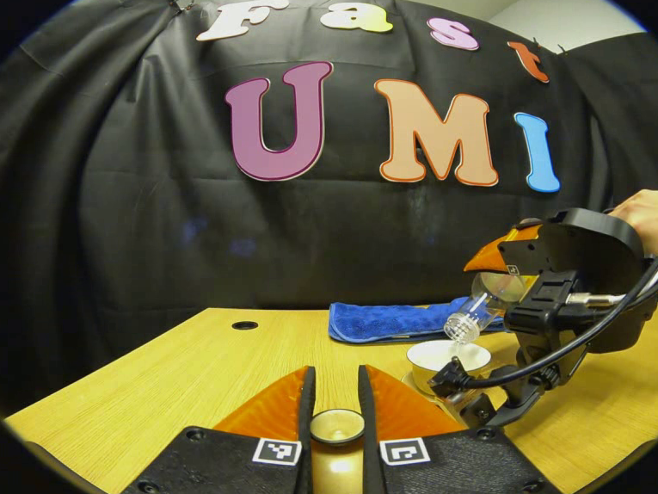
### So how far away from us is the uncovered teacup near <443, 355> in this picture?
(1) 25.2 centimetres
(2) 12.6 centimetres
1

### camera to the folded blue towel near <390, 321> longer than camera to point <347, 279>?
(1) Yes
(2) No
2

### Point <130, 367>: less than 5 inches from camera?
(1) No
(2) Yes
1

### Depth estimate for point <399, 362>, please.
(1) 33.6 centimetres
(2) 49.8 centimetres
1

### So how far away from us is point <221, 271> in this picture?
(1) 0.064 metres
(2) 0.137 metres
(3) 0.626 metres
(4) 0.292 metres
3

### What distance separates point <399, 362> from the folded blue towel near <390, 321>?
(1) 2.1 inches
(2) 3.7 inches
2

